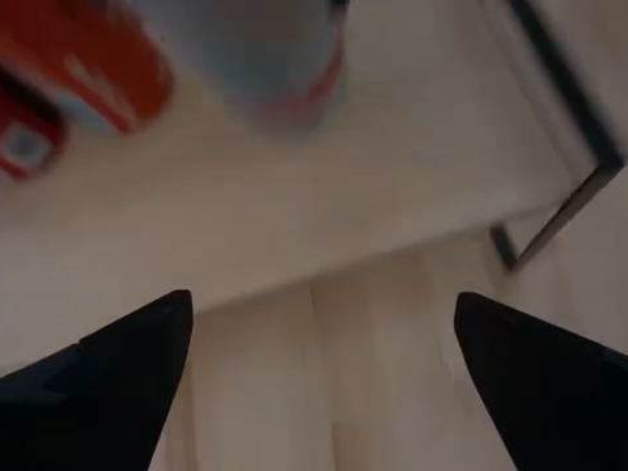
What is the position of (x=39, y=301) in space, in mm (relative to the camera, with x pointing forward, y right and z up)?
(230, -156, -38)

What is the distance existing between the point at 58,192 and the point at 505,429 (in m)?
0.262

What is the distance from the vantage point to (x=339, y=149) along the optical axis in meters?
0.215

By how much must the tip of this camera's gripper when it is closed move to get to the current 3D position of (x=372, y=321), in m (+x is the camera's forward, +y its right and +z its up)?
(0.217, 0.040, -0.046)

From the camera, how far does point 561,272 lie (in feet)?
1.010

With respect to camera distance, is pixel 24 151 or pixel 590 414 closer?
pixel 590 414

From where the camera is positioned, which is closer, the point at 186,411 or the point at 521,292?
the point at 521,292

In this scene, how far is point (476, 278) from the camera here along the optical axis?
32.0cm

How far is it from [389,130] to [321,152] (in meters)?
0.035

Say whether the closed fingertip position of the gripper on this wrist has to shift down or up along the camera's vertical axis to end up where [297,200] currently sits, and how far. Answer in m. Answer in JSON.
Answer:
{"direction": "up", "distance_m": 0.037}

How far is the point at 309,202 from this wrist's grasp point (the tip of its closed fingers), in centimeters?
10.7

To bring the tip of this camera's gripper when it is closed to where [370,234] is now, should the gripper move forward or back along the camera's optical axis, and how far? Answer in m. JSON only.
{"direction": "forward", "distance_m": 0.089}

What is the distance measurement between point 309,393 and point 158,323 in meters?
0.261

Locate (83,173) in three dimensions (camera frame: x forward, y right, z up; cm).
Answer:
(25.0, -14.1, 3.8)

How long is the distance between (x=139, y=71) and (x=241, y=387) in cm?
24.1

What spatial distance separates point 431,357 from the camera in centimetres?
31.0

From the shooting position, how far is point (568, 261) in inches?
12.19

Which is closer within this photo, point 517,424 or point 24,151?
point 517,424

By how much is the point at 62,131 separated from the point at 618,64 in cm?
41.1

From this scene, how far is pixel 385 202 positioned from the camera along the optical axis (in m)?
0.202

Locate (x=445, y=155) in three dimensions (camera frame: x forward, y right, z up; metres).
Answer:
(0.201, 0.061, 0.037)

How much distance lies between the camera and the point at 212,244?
0.216 metres

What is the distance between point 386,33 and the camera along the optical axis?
229 millimetres

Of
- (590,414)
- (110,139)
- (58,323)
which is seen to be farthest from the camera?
(110,139)

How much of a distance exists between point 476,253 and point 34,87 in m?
0.301

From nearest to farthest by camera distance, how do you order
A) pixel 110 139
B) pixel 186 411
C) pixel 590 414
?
pixel 590 414 → pixel 110 139 → pixel 186 411

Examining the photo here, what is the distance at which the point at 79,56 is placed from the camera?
0.192m
